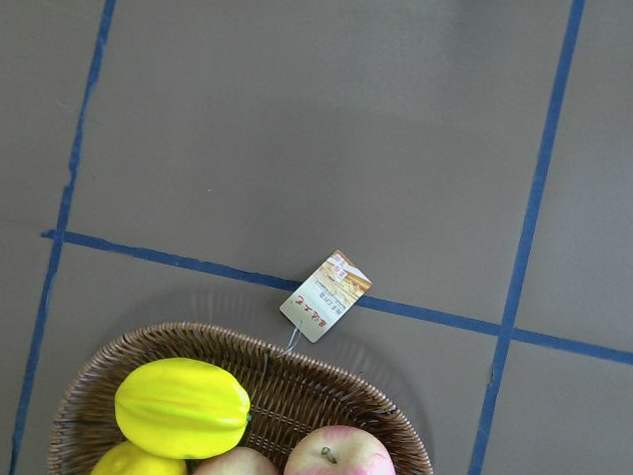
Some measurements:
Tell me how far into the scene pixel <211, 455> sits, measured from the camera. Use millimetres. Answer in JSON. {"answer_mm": 348}
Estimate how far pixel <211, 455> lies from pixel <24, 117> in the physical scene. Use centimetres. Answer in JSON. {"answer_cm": 34.1}
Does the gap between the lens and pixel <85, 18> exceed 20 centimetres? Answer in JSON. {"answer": true}
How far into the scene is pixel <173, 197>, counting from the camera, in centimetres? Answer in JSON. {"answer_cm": 41.1}
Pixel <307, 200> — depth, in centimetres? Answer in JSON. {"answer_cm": 40.1}
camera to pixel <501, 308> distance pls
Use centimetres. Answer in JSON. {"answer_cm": 38.6}
